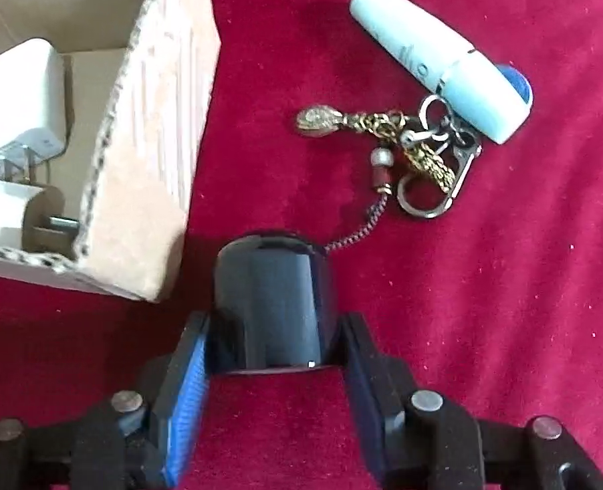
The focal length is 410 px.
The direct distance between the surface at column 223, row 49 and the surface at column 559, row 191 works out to 16cm.
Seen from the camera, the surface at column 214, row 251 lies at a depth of 14cm.
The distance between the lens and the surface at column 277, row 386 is 13cm.
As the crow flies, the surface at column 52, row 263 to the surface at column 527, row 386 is 16cm.
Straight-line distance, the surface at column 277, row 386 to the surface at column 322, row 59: 13cm.
